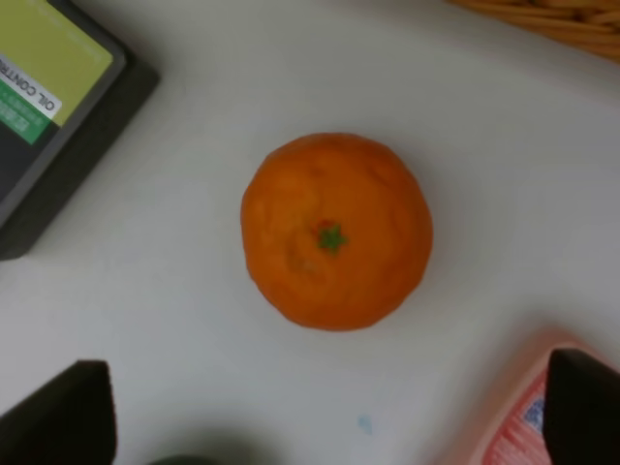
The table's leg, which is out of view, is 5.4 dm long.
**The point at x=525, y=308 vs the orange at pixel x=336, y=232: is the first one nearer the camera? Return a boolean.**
false

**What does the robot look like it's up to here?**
It seems to be lining up its gripper to pick up the orange fruit.

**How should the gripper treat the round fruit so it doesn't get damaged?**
Close around its sides gently and evenly so the soft fruit isn't squashed.

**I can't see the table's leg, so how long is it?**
5.4 dm

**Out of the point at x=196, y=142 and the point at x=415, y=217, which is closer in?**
point at x=415, y=217

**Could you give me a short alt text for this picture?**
Orange citrus fruit on a white surface, seen from above

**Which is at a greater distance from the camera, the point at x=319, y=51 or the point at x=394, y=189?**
point at x=319, y=51

